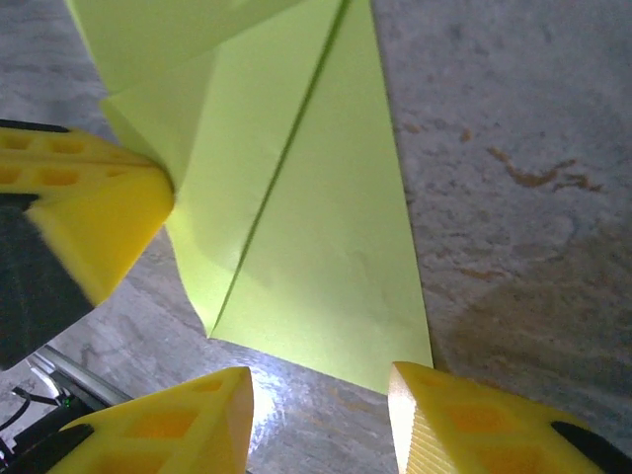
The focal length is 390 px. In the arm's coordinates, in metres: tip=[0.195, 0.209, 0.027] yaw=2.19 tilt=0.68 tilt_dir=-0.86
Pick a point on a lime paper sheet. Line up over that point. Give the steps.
Lime paper sheet: pixel (260, 106)
Where the gripper would land: (356, 346)
Gap right in the image ≈ -0.027 m
Gap up in the image ≈ 0.061 m
Image right, in the arm's axes = (cos(yaw), sin(yaw)) = (cos(2.19), sin(2.19)) = (-0.580, 0.814)
Image up, in the arm's axes = (-sin(yaw), cos(yaw)) = (-0.814, -0.580)
Move = gap right × image right + gap up × image up = -0.027 × (-0.580, 0.814) + 0.061 × (-0.814, -0.580) = (-0.034, -0.057) m
Goal = tip + move = (0.195, 0.209) + (-0.034, -0.057) = (0.161, 0.152) m
Distance to move = √((-0.034)² + (-0.057)²) = 0.066 m
Lined up already (within 0.02 m)? 0.066 ≥ 0.02, so no
